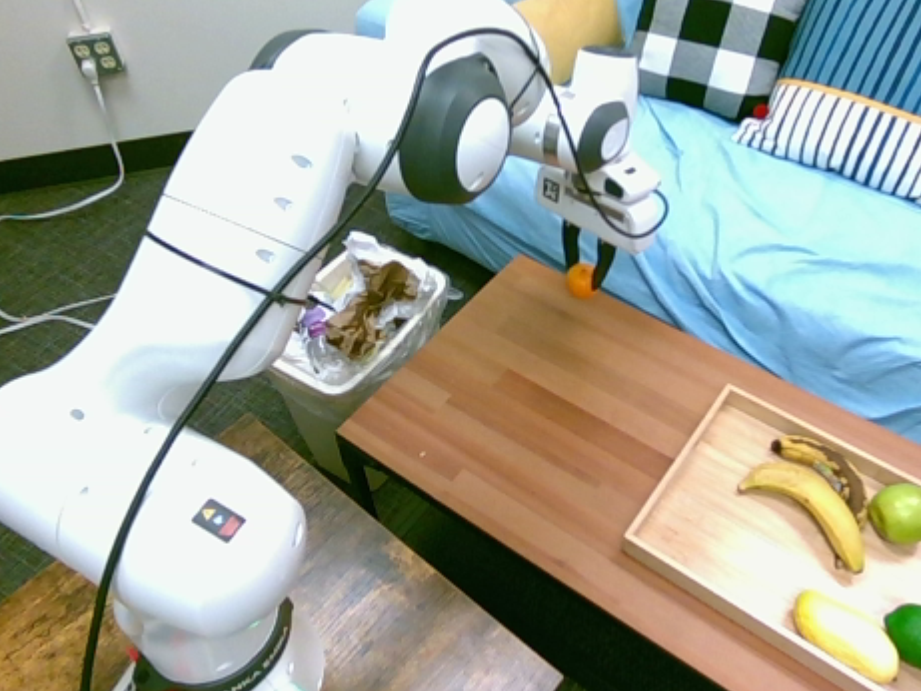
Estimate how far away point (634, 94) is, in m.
1.02
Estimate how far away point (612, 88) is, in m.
0.97
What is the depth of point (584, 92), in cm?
96.1
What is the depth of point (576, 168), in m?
0.96
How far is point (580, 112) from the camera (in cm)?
94.4
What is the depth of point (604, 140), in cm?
94.5
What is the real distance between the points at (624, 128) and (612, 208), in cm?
14.4
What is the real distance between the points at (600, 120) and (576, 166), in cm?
6.0
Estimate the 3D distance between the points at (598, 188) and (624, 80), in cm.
14.6
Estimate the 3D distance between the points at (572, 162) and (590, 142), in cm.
3.4
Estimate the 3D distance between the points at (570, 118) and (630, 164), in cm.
16.0
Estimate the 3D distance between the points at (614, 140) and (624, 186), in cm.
9.6
